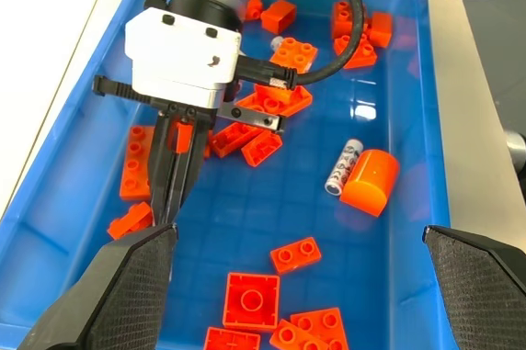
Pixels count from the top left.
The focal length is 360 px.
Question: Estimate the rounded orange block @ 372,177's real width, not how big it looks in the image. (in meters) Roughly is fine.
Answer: 0.03 m wide.

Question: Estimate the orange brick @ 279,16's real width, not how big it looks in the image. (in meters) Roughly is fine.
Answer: 0.02 m wide.

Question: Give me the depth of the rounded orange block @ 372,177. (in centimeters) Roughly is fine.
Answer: Close to 23 cm.

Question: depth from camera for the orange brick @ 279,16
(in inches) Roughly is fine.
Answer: The camera is 13 in from the orange brick @ 279,16.

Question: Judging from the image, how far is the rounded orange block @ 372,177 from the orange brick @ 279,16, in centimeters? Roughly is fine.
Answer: That's roughly 19 cm.

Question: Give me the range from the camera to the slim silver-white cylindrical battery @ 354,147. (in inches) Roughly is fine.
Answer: I'd say 10 in.

